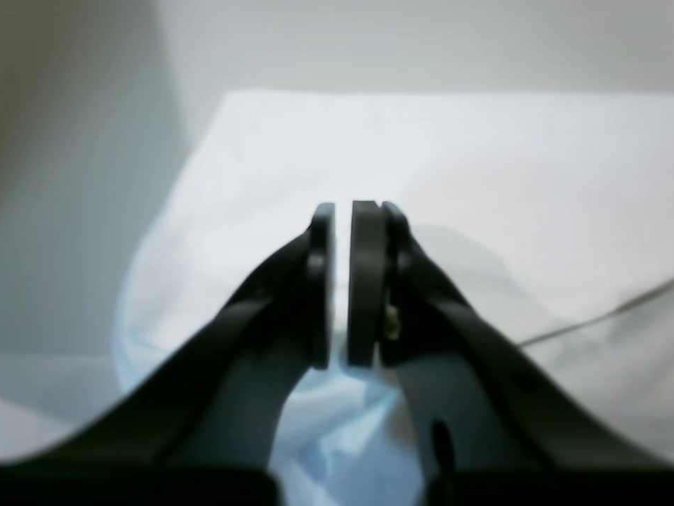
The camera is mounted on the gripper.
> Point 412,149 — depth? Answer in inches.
6.1 in
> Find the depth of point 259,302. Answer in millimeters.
82 mm
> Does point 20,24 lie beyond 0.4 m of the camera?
nope
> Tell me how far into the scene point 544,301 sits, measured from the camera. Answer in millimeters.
131 mm
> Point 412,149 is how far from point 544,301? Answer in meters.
0.077 m
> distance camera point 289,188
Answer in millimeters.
169 mm
